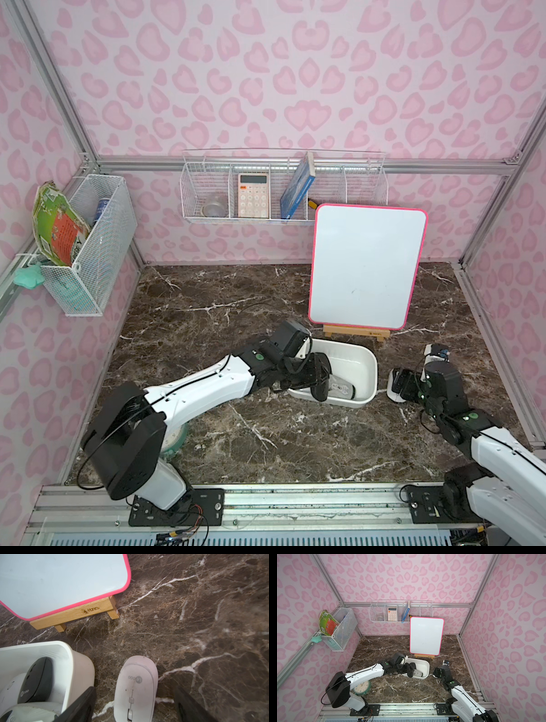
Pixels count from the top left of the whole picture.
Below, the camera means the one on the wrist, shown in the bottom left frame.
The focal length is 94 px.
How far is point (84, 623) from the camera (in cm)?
24.1
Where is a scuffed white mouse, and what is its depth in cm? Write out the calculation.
Pixel: (136, 689)
Edges: (115, 687), (156, 693)
Span in pixels = √((156 − 115)² + (693 − 687)²) = 41 px
True span ≈ 5.8 cm
Distance from the camera = focal length × true span ÷ span in pixels = 94 × 5.8 ÷ 41 = 13.3 cm
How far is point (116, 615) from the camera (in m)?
0.21
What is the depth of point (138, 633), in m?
0.19
